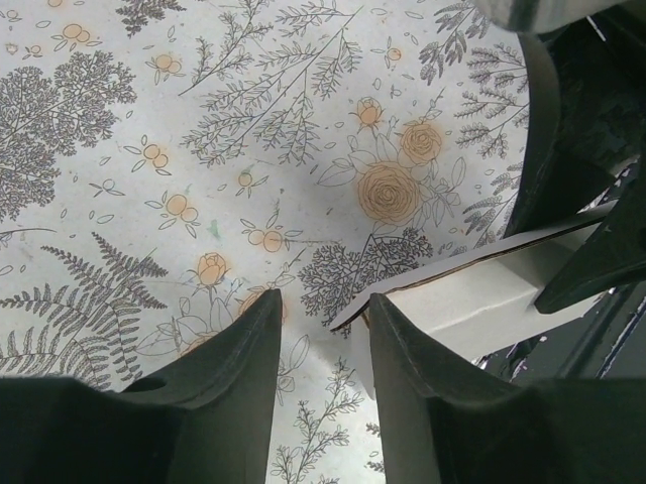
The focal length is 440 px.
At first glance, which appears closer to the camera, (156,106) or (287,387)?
(287,387)

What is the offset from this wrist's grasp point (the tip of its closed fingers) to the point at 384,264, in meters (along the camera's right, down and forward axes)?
(0.035, -0.006, 0.114)

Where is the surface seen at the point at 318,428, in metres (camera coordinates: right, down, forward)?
(-0.002, 0.104, 0.242)

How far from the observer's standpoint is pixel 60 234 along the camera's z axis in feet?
0.826

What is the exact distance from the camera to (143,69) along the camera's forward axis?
276 millimetres

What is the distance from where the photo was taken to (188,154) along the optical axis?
0.267 metres

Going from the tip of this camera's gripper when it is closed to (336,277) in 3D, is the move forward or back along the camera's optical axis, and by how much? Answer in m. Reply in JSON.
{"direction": "forward", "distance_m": 0.110}

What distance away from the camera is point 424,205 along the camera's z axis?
0.272m

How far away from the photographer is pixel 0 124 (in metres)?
0.262

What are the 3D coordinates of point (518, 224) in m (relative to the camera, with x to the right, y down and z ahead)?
(0.081, -0.007, 0.178)

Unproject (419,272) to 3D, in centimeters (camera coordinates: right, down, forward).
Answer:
(3.8, 1.2, 17.0)

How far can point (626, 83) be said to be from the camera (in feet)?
0.409

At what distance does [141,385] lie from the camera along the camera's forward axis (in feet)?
0.241

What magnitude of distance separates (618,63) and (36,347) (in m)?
0.288

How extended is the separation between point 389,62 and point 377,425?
0.230 metres

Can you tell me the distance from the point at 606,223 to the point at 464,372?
82 mm

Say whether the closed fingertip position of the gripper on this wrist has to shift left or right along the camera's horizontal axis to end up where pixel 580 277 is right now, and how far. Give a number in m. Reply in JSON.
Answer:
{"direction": "right", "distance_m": 0.089}

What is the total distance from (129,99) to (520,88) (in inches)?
10.13

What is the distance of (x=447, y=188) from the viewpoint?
276 mm

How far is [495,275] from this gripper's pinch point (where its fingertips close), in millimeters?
70

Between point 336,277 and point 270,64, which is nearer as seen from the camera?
point 336,277

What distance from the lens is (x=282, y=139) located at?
0.898ft

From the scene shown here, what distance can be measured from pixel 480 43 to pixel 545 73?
0.206m

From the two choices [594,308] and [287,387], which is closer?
[287,387]

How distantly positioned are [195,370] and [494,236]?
23.3cm
